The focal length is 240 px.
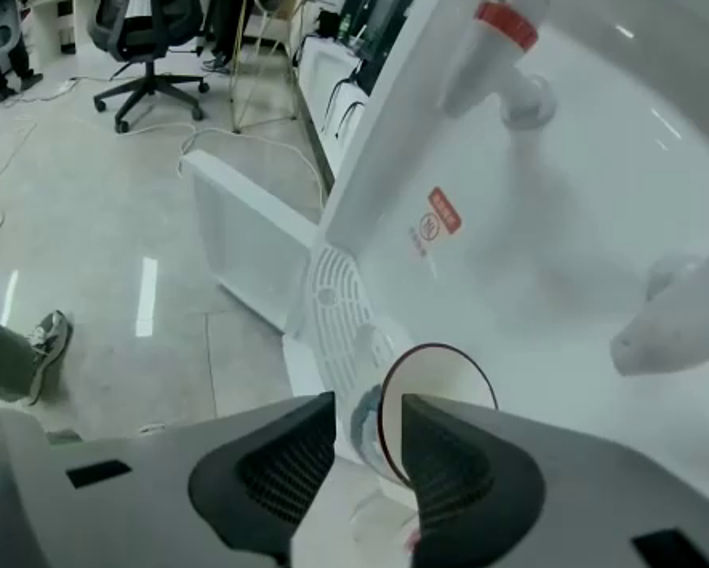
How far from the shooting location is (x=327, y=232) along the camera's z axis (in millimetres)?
273

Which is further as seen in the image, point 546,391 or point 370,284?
point 370,284

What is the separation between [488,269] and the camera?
0.133 meters

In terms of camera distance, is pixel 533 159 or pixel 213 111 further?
pixel 213 111

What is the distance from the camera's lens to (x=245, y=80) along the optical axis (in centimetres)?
146.0

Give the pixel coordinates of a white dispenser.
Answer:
(613, 167)

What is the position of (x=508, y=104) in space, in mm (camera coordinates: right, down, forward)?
(85, -99, 101)

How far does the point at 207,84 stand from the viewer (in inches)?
47.04

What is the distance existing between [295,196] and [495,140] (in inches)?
39.90

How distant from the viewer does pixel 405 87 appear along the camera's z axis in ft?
0.458

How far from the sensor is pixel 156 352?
0.520m

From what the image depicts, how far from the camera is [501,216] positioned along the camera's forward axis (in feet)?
0.403

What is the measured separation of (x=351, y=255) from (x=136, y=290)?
68.9 centimetres

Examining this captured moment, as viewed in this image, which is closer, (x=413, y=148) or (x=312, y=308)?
(x=413, y=148)

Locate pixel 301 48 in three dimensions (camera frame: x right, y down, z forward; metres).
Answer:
(-0.435, -1.862, 1.427)

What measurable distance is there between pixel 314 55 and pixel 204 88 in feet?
2.529

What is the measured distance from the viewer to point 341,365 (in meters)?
0.225

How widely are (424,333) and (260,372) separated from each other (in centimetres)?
55.7
